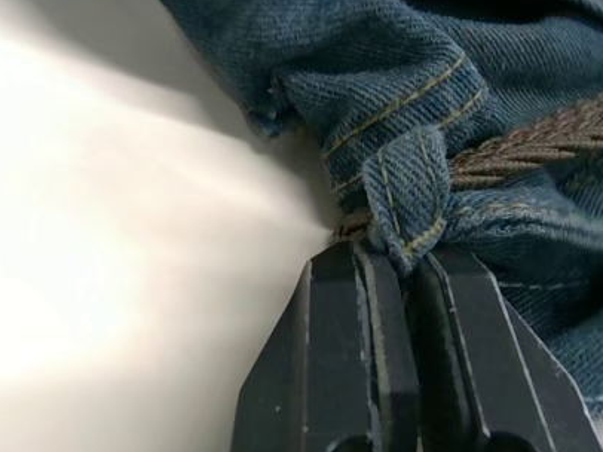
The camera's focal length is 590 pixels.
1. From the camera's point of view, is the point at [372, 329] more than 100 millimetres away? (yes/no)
no
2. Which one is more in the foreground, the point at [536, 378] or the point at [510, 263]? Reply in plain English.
Pretty sure it's the point at [536, 378].
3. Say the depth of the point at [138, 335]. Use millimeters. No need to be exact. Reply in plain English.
102 millimetres or so.
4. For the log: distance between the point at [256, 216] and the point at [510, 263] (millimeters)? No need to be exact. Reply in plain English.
Close to 49 millimetres.
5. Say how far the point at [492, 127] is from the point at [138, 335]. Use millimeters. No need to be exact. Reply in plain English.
They're about 70 millimetres apart.
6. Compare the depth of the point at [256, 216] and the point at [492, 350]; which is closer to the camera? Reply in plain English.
The point at [492, 350] is closest.
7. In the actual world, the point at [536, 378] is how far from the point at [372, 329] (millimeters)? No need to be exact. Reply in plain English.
Approximately 19 millimetres.
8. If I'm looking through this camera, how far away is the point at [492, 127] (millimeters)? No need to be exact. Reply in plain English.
Around 99 millimetres.
